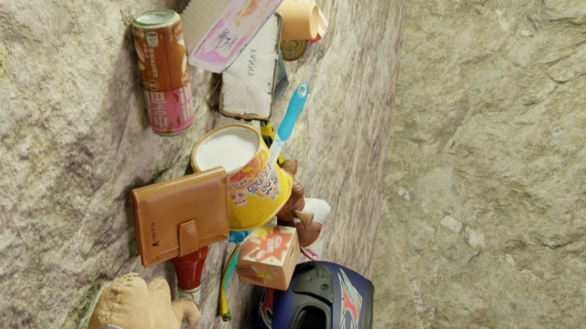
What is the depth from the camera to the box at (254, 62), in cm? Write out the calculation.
Opposite edges: (274, 13), (255, 120)
Physical size across the line of sight ≈ 16.9 cm
Size in the image = √((274 - 255)² + (120 - 13)²) = 109 px
Focal length ≈ 650 px
Distance from the camera = focal length · physical size / size in the image = 650 · 16.9 / 109 = 100.8 cm
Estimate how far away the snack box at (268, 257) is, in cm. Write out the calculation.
Opposite edges: (267, 225), (267, 287)
Physical size across the line of sight ≈ 11.8 cm
Size in the image = 287 - 225 = 62 px
Distance from the camera = focal length · physical size / size in the image = 650 · 11.8 / 62 = 123.7 cm
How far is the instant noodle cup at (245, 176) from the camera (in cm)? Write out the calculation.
Opposite edges: (214, 129), (270, 220)
Physical size across the line of sight ≈ 16.1 cm
Size in the image = √((270 - 214)² + (220 - 129)²) = 107 px
Distance from the camera = focal length · physical size / size in the image = 650 · 16.1 / 107 = 97.8 cm
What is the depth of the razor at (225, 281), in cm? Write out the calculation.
Opposite edges: (236, 245), (226, 321)
Physical size across the line of sight ≈ 13.5 cm
Size in the image = √((236 - 226)² + (321 - 245)²) = 77 px
Distance from the camera = focal length · physical size / size in the image = 650 · 13.5 / 77 = 114.0 cm
